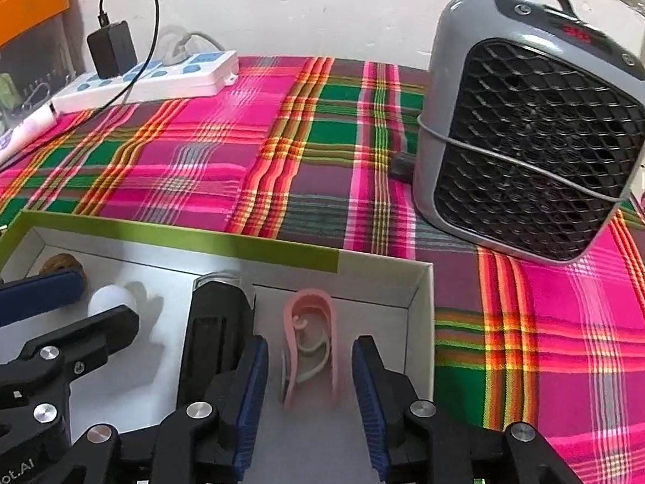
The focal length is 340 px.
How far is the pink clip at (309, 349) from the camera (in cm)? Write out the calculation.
True span ≈ 1.9 cm
Opposite edges: (286, 349), (336, 349)
Span in the image = 336 - 286 = 50 px
Distance from the camera = focal length × true span / span in the image = 340 × 1.9 / 50 = 12.9 cm
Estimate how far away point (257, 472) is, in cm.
11.0
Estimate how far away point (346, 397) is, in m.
0.128
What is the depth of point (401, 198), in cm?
19.4
